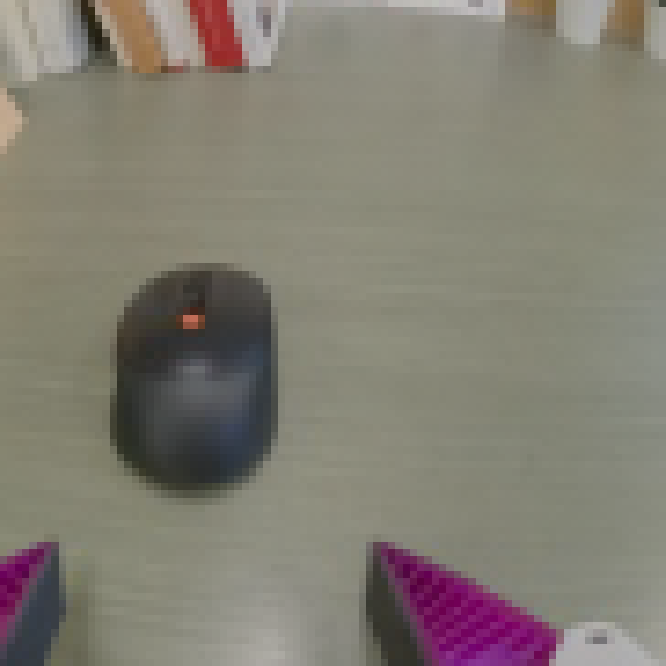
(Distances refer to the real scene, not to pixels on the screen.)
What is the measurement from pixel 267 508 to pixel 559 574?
4.64 inches

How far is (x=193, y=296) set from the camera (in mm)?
256

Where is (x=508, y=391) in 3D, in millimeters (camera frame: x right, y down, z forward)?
(79, 26, 278)

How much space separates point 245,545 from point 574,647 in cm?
14.8

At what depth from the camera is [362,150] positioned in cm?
39.1

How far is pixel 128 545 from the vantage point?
222 millimetres

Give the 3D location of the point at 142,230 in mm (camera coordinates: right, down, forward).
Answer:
(-102, -56, 334)

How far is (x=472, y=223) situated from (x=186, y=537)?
0.23m

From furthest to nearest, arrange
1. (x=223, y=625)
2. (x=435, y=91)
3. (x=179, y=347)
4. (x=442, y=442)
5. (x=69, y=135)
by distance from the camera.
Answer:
(x=435, y=91)
(x=69, y=135)
(x=442, y=442)
(x=179, y=347)
(x=223, y=625)

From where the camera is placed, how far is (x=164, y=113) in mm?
413

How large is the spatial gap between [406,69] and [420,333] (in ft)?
0.87

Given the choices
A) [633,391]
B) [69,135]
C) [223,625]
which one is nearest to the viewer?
[223,625]

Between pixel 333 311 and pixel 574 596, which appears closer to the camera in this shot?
pixel 574 596

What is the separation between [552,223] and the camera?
1.165ft

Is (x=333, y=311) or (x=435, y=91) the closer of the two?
(x=333, y=311)

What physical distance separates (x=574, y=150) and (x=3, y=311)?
373mm

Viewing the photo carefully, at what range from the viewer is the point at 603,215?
0.36 metres

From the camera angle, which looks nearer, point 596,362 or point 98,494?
point 98,494

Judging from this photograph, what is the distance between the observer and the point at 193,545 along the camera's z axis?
0.23m

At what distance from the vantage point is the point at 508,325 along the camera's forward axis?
30.3cm

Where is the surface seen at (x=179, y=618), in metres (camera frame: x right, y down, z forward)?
(-0.050, 0.101, 0.206)

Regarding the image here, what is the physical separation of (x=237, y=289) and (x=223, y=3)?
0.864ft

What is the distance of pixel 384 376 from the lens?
0.28m
